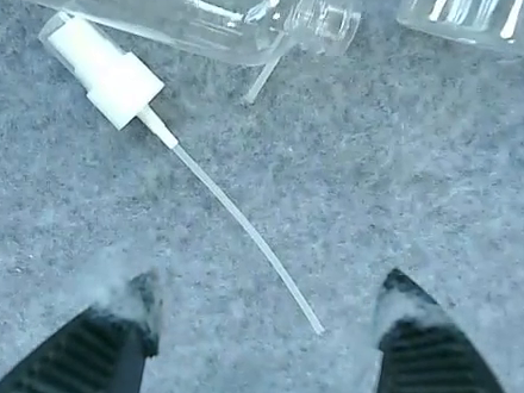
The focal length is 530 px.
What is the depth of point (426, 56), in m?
0.19
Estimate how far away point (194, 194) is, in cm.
21.5
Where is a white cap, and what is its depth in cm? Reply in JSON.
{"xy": [122, 86], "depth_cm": 18.3}
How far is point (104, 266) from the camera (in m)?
0.23
